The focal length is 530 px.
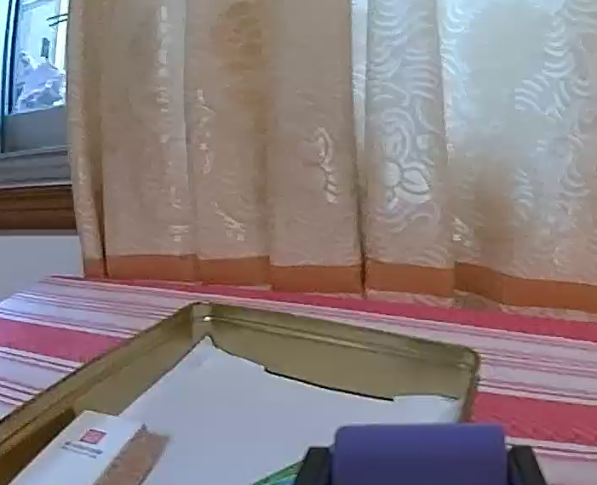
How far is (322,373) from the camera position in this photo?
1.069ft

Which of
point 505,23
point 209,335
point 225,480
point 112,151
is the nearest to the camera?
point 225,480

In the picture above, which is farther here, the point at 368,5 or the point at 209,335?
the point at 368,5

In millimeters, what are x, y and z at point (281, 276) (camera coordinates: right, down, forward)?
(-18, 35, 532)

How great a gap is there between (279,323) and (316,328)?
0.03 metres

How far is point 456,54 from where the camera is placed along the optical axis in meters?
0.46

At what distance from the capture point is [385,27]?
0.42 m

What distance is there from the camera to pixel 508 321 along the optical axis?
1.494ft

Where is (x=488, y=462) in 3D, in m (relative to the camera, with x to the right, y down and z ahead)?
(0.039, 0.046, 0.096)

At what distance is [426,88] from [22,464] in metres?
0.41

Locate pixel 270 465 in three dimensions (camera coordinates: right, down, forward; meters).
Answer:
(-0.018, 0.114, 0.251)

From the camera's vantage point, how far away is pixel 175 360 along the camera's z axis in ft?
1.10

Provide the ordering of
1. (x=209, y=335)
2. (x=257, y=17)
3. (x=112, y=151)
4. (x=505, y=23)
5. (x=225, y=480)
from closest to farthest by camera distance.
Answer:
(x=225, y=480)
(x=209, y=335)
(x=505, y=23)
(x=257, y=17)
(x=112, y=151)

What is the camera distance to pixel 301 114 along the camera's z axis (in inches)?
18.81

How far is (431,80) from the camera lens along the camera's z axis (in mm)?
435

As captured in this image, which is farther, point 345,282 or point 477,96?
point 345,282

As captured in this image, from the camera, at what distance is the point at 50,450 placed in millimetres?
218

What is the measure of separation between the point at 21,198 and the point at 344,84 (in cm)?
48.2

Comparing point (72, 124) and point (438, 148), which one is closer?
point (438, 148)

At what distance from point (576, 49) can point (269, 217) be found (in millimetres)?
329

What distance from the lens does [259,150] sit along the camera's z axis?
0.51 m

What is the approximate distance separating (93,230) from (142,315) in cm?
16.6

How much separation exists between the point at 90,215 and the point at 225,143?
0.19 m
